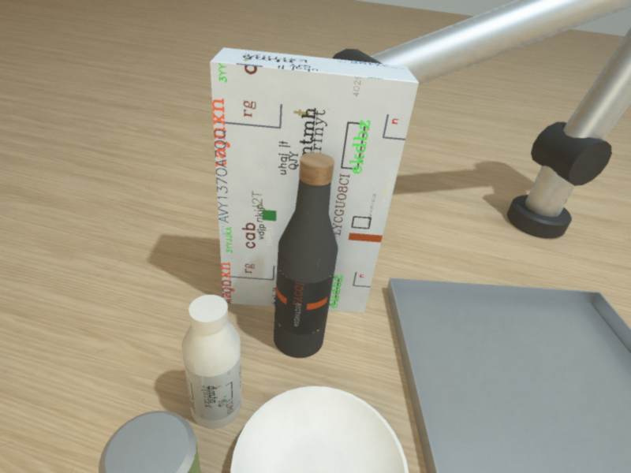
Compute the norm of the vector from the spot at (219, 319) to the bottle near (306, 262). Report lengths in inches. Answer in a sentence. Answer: The distance from the spot at (219, 319) to the bottle near (306, 262) is 4 inches.
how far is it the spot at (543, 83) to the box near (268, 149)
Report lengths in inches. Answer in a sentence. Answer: The real-world distance between the spot at (543, 83) and the box near (268, 149) is approximately 72 inches.
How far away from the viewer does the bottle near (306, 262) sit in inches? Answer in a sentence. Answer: The estimated depth of the bottle near (306, 262) from the camera is 15 inches.
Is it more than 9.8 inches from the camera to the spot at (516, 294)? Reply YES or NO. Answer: YES
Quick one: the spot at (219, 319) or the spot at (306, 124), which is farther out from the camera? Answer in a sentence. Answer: Of the spot at (306, 124) and the spot at (219, 319), the more distant from the viewpoint is the spot at (306, 124).
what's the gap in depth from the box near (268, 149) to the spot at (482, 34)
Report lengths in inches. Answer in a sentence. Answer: The spot at (482, 34) is farther from the camera than the box near (268, 149) by 5 inches.
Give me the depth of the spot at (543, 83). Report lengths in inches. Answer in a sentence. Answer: The spot at (543, 83) lies at roughly 69 inches from the camera.
